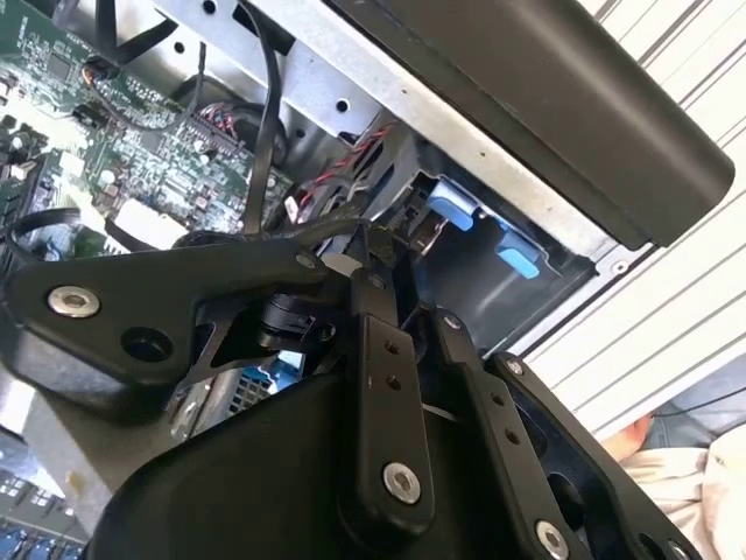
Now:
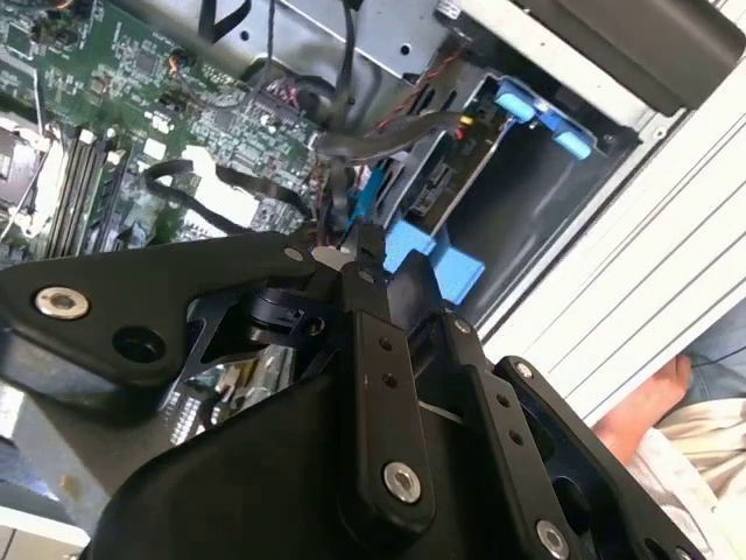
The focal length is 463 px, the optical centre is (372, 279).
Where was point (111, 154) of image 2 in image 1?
[14, 168]
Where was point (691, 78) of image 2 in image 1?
[663, 214]
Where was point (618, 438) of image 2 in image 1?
hidden
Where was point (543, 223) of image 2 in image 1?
[487, 324]
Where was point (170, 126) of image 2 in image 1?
[89, 141]
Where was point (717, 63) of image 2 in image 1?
[698, 197]
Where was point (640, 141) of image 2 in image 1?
[597, 273]
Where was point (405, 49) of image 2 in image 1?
[342, 105]
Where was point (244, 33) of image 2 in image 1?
[177, 45]
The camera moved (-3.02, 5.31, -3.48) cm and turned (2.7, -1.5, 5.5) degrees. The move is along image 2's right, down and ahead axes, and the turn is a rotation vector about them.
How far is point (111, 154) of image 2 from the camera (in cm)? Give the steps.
Match in image 1: (14, 168)
Lens distortion: small
With the camera's turn undone = (14, 168) rotated by (-2.7, 1.5, -5.5) degrees = (28, 226)
Parallax in x = 28 - 111 = -83 px
Pixels from centre = 28 - 372 = -344 px
Depth = (focal length · move right - pixels from centre · move ahead) / parallax = (463 · (-3.02) - (-344) · (-3.48)) / (-83) = (-1398.26 - 1197.12) / (-83) = -2595.38 / (-83) = 31.3 cm
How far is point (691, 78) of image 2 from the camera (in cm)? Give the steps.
Match in image 1: (663, 214)
Lens distortion: small
With the camera's turn undone = (663, 214) rotated by (-2.7, 1.5, -5.5) degrees = (671, 207)
Parallax in y = 207 - 78 = 129 px
Pixels from centre = 207 - 279 = -72 px
Depth = (focal length · move down - pixels from centre · move ahead) / parallax = (463 · 5.31 - (-72) · (-3.48)) / 129 = (2458.53 - 250.56) / 129 = 2207.97 / 129 = 17.1 cm
